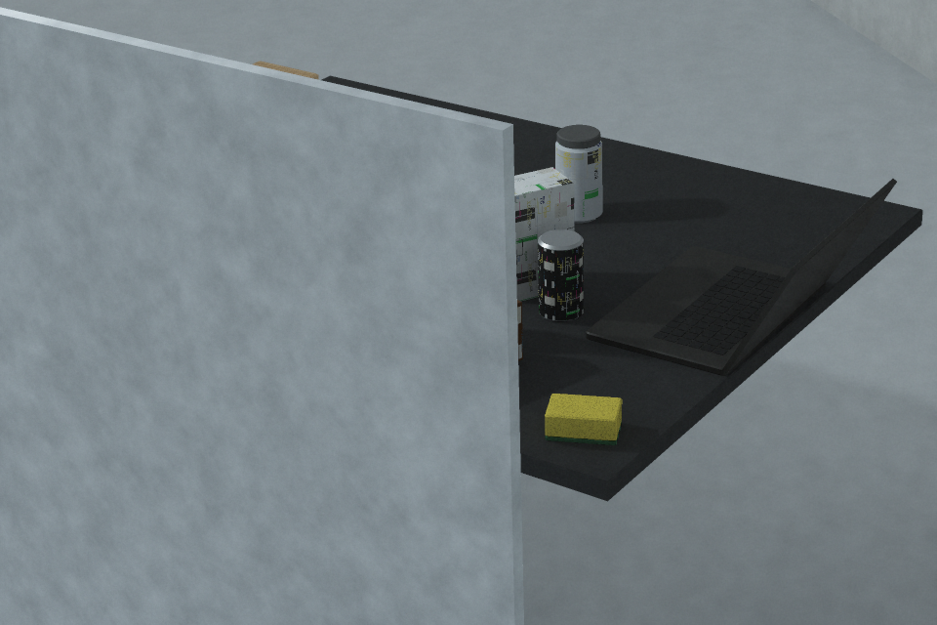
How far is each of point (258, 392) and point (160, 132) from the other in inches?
13.56

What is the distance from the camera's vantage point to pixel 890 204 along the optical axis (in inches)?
130.92

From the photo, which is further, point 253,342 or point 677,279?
point 677,279

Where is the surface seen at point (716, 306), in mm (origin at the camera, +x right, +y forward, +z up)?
(361, 2999, 9)

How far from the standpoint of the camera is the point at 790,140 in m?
5.96

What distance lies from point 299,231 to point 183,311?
0.836ft

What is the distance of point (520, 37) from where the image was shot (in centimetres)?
681.0

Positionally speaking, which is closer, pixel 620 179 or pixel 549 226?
pixel 549 226

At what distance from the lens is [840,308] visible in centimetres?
501.2

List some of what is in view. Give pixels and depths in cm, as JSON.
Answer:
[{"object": "jar", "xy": [582, 168], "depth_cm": 324.9}]

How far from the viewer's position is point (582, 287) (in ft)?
9.80

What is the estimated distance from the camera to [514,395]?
233.1 cm

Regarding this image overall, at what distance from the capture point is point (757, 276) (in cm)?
308.0

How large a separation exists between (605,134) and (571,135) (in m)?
2.81

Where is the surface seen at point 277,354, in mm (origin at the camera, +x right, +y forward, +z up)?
(-233, 2516, -51)

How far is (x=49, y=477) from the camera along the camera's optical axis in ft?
9.49

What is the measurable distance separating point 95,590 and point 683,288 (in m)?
0.96

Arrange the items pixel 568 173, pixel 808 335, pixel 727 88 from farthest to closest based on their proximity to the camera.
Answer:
pixel 727 88
pixel 808 335
pixel 568 173
